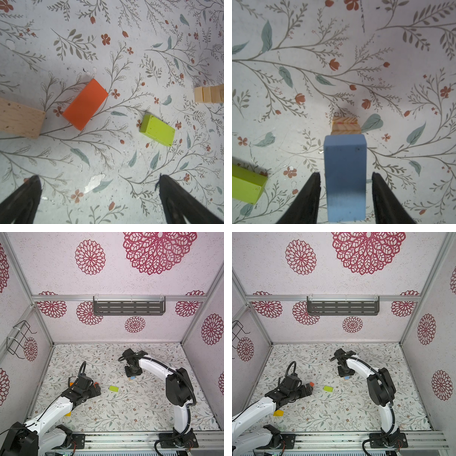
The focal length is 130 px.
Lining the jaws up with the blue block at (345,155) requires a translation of 0 centimetres to the right and 3 centimetres up.
